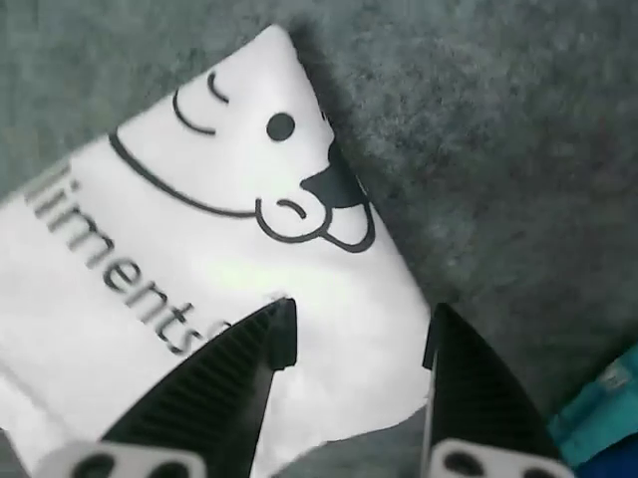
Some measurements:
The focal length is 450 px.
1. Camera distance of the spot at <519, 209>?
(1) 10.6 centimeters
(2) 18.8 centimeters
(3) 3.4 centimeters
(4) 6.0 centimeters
2
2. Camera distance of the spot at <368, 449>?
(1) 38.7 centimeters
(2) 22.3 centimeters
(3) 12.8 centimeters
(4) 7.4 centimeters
2
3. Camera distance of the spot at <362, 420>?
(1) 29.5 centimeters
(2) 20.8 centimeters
2
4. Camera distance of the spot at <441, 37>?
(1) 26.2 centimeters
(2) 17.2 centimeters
2
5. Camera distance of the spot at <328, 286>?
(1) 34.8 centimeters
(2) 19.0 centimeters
2
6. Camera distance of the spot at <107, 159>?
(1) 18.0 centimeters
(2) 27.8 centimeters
1
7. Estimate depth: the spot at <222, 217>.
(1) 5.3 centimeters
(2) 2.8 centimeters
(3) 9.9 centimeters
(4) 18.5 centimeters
4
